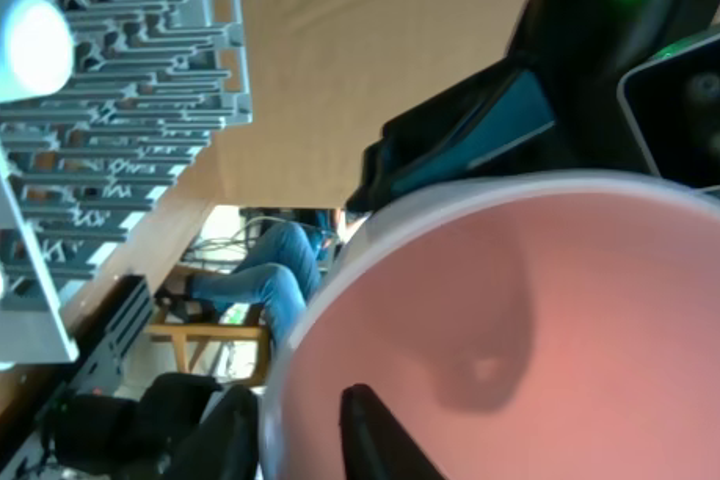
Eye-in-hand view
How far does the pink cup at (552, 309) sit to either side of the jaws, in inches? 2.6 in right
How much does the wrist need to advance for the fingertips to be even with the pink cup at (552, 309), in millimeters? 37 mm
